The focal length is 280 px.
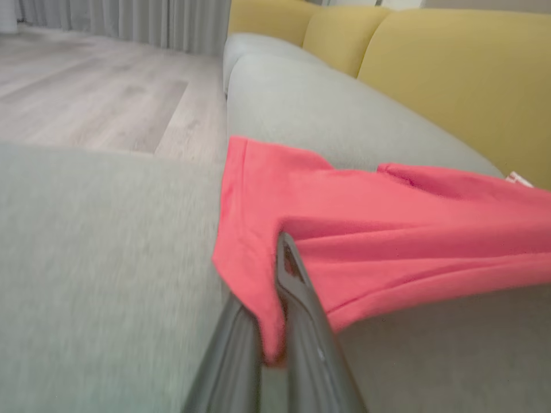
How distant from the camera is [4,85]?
1.287 metres

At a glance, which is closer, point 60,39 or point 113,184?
point 113,184

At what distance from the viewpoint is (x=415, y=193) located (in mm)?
210

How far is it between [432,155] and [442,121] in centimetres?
41.3

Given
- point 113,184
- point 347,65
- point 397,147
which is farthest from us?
point 347,65

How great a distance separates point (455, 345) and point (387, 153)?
0.411m

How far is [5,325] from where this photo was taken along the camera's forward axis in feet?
0.345

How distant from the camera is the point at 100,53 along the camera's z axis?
7.276 ft

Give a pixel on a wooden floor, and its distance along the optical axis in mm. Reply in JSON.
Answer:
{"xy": [47, 86], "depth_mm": 1371}

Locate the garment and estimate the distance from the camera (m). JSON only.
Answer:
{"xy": [391, 229], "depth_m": 0.160}

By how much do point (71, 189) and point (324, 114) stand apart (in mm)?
491

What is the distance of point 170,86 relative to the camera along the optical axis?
6.002ft

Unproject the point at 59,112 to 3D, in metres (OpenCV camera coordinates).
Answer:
(-0.908, -0.398, 1.161)

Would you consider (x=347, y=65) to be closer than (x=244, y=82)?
No

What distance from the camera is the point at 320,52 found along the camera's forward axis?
6.380 ft

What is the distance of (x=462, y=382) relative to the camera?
0.123 metres

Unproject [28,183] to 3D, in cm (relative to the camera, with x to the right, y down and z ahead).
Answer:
(-17.2, -1.6, 18.9)

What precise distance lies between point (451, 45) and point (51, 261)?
1.112 meters

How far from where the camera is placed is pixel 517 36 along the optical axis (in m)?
0.676
